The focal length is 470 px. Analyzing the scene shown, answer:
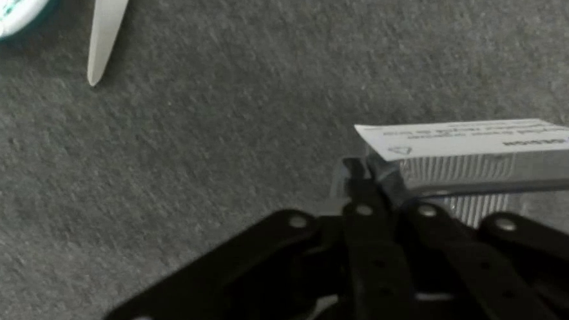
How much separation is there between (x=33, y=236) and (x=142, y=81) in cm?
8.3

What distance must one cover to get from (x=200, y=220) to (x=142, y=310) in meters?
0.126

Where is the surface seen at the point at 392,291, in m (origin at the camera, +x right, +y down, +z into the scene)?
(0.020, 0.025, 0.090)

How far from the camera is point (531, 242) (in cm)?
11.4

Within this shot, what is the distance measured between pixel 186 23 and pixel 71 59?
0.161ft

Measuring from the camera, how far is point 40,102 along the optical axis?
0.195 metres

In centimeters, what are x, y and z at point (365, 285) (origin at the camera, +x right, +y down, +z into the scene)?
(1.5, 2.4, 9.1)

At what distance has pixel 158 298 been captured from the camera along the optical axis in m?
0.093

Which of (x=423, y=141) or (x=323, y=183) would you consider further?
(x=323, y=183)

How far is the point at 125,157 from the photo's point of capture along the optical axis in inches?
8.05

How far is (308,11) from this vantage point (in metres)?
0.199

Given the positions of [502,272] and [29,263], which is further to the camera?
[29,263]

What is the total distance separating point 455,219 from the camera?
125mm

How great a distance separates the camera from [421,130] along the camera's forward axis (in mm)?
186

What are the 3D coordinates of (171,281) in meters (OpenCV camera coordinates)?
(-0.023, 0.025, 0.099)

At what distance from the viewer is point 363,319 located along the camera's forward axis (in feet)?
0.261

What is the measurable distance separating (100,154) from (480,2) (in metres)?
0.179

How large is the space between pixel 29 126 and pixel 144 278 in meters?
0.083

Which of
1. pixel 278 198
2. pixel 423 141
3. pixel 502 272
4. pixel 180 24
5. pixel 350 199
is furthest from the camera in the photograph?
pixel 278 198

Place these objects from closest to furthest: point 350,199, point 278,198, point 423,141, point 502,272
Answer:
point 502,272 < point 350,199 < point 423,141 < point 278,198

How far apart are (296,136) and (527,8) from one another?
0.119 meters

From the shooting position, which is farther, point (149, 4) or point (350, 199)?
point (149, 4)

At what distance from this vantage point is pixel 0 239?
0.206m
